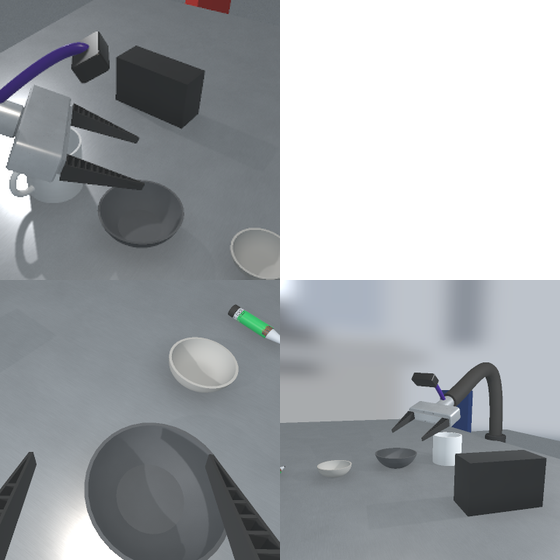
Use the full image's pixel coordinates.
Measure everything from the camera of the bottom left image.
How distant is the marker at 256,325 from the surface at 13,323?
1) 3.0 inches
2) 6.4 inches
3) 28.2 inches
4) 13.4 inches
4) 13.4 inches
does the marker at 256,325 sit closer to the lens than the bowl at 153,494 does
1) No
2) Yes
1) No
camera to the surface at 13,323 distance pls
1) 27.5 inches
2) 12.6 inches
2) 12.6 inches
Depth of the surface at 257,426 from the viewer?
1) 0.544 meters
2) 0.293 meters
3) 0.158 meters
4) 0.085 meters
2) 0.293 meters
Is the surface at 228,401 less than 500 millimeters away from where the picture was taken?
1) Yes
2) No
1) Yes
